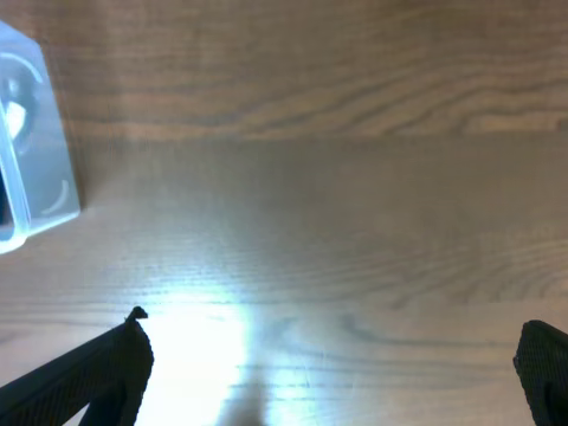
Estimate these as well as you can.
Depth to the container near x=0, y=70, please.
[A] 16 in [B] 37 in [C] 25 in [D] 11 in
[D] 11 in
What's the planar correction from the current tool axis to the container near x=0, y=70?
[A] left by 10 in, up by 2 in [B] right by 10 in, down by 2 in [C] right by 10 in, up by 2 in [D] left by 10 in, down by 2 in
[A] left by 10 in, up by 2 in
